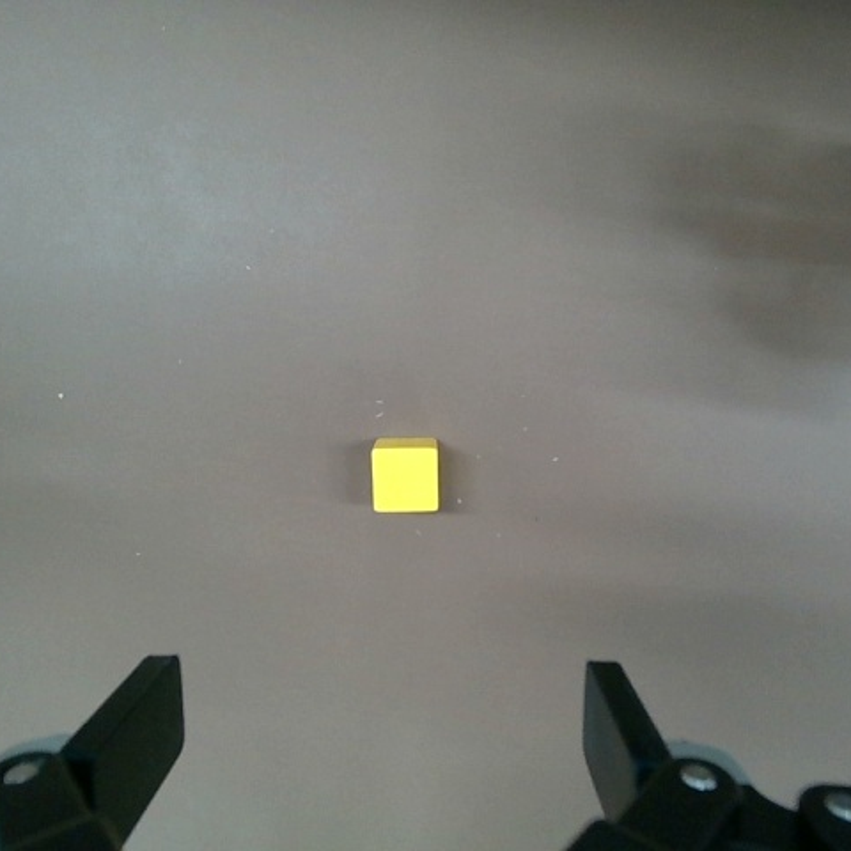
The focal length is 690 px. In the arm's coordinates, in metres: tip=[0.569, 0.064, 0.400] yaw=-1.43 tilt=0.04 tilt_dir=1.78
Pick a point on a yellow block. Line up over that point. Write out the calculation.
Yellow block: at (405, 461)
Where the gripper would land: (434, 450)
Offset right in the picture ≈ -0.022 m
Offset up in the picture ≈ -0.008 m
Picture right, in the arm's axes = (cos(yaw), sin(yaw)) = (cos(-1.43), sin(-1.43)) = (0.140, -0.990)
Picture up, in the arm's axes = (-sin(yaw), cos(yaw)) = (0.990, 0.140)
Move = offset right × picture right + offset up × picture up = -0.022 × (0.140, -0.990) + (-0.008) × (0.990, 0.140) = (-0.011, 0.021) m
New position = tip + move = (0.569, 0.064) + (-0.011, 0.021) = (0.558, 0.085) m
Distance to move = √((-0.011)² + 0.021²) = 0.024 m
Lined up to begin with (within 0.02 m)? 0.024 ≥ 0.02, so no
